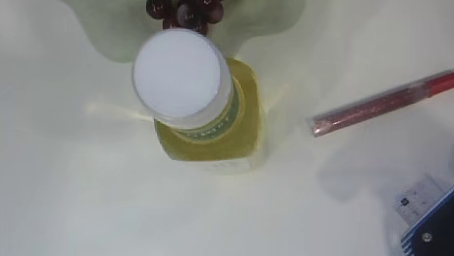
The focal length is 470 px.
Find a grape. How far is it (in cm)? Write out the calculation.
Pixel: (160, 2)
Edge pixels: (146, 4), (171, 4)
Apparent size = 171 - 146 = 25 px
True size: about 1.9 cm
Depth = focal length * true size / apparent size = 470 * 1.9 / 25 = 35.7 cm
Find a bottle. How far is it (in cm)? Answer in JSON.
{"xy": [198, 94], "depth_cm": 19.8}
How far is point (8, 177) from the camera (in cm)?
40.6
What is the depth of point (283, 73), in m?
0.403
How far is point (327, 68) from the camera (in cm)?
40.2
